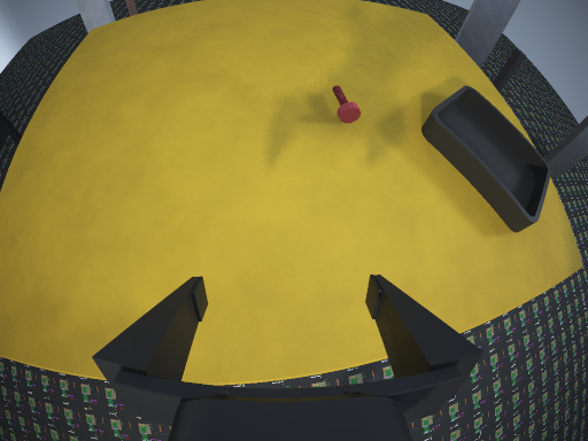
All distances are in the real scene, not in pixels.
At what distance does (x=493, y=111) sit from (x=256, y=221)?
1.171 feet

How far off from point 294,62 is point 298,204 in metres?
0.21

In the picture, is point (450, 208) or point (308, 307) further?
point (450, 208)

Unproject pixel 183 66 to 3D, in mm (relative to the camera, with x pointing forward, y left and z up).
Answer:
(300, 151, 211)

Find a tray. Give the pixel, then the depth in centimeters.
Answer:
[495,152], 27.8 centimeters

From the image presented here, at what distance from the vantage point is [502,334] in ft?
3.37

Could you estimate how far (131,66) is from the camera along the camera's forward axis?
0.992 feet

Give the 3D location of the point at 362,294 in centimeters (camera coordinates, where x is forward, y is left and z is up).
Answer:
(19.9, -5.4, -5.8)

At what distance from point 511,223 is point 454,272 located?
10.9 cm

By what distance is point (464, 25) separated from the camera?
1271 mm

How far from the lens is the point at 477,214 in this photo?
238 millimetres

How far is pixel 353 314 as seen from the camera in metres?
0.19

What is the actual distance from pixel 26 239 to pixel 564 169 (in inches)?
116.69

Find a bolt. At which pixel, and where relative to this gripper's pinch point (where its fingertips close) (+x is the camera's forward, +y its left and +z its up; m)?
[347, 109], offset (0.122, -0.058, 0.147)

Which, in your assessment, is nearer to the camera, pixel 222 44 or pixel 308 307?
pixel 308 307

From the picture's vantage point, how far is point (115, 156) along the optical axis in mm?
235

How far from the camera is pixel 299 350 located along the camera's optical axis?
179mm

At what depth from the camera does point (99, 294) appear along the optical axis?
0.18 m

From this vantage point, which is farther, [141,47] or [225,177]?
[141,47]
